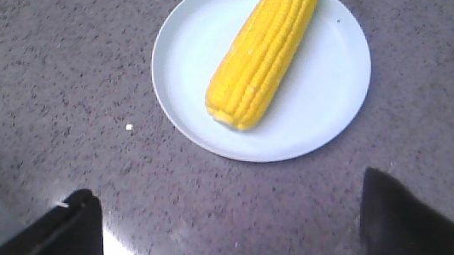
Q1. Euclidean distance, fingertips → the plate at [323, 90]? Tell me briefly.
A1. Close to 260 millimetres.

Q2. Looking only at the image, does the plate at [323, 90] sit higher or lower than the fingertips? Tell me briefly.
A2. In the image, the plate at [323, 90] appears higher than the fingertips.

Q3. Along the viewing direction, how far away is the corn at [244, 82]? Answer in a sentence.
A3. I'd say 318 millimetres.

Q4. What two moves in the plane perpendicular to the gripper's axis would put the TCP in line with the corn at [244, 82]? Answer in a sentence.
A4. The in-plane displacement from the gripper axis to the corn at [244, 82] amounts to 9 millimetres to the right and 27 millimetres down.

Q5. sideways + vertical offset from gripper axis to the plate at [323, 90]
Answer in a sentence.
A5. The in-plane displacement from the gripper axis to the plate at [323, 90] amounts to 78 millimetres to the right and 47 millimetres down.

